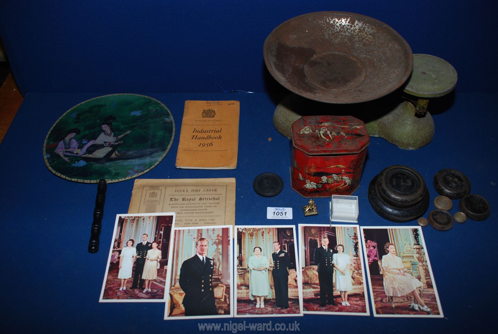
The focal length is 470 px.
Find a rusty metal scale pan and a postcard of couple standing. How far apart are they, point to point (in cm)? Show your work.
Rusty metal scale pan: pixel (337, 57), depth ≈ 73.1 cm
Postcard of couple standing: pixel (267, 271), depth ≈ 68.8 cm
Gap in the image plane ≈ 34.0 cm
Depth gap = 73.1 − 68.8 = 4.3 cm
Straight-line distance = √(gap in the image plane² + depth gap²) = √(34.0² + 4.3²) = 34.3 cm
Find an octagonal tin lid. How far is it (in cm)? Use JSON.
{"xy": [329, 134], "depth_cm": 68.5}
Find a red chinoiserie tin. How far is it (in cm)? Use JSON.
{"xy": [328, 155], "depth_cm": 67.7}
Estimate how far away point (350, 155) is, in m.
0.679
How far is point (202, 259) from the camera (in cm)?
69.8
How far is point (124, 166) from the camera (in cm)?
79.2
